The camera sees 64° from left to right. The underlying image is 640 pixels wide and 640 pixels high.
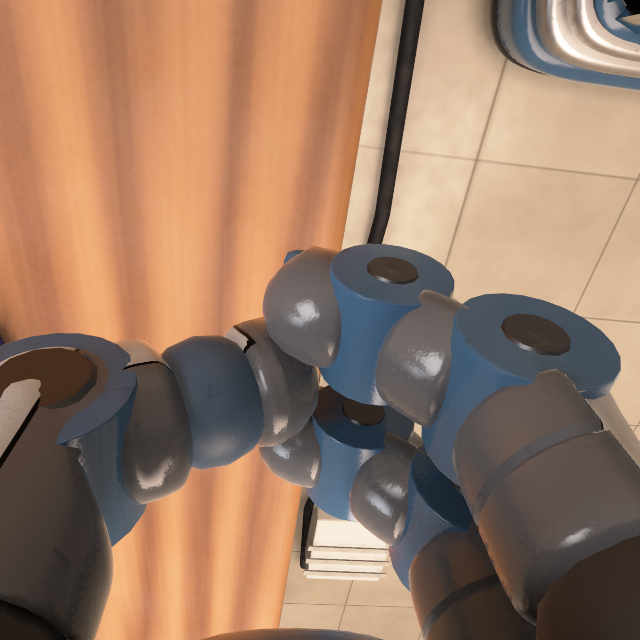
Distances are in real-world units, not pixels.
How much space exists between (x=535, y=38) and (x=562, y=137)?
0.264m

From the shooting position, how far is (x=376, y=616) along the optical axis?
188.9cm

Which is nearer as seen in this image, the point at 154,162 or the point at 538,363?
the point at 538,363

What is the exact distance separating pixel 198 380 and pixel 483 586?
0.053m

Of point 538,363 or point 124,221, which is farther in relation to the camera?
point 124,221

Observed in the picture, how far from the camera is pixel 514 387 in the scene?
0.065 metres

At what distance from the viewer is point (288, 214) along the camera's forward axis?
211 millimetres

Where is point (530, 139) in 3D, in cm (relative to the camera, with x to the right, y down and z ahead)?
(38.5, -33.0, 94.0)

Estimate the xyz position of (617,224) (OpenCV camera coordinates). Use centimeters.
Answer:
(60.3, -19.4, 104.1)

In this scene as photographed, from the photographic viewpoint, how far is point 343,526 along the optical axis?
4.462 ft

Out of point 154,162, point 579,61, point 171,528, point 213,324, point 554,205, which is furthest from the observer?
point 554,205

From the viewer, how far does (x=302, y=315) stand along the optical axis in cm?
8.5

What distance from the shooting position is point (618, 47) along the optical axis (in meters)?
0.661

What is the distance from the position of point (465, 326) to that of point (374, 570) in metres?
1.590

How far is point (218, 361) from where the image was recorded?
0.086 m

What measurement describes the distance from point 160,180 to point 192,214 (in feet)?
0.058

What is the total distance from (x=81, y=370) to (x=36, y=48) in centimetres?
15.3

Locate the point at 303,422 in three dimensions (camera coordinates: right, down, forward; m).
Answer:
(-0.003, 0.019, 0.095)

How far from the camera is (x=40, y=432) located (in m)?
0.066

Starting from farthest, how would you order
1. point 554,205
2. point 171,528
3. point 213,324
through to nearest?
point 554,205 > point 171,528 > point 213,324

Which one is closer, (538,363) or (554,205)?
(538,363)

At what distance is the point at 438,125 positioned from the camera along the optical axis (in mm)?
920

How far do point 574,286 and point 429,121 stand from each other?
0.500 m
